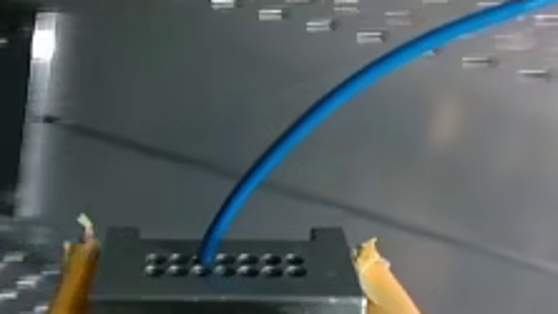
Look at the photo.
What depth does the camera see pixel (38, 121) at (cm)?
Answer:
Roughly 33.4 cm.
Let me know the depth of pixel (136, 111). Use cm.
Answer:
Depth: 32.4 cm.
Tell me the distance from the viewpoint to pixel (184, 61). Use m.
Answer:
Approximately 0.315 m.
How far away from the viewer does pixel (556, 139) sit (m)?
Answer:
It's 0.288 m away.
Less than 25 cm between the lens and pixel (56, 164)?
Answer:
no
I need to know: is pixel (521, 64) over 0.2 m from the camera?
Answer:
yes
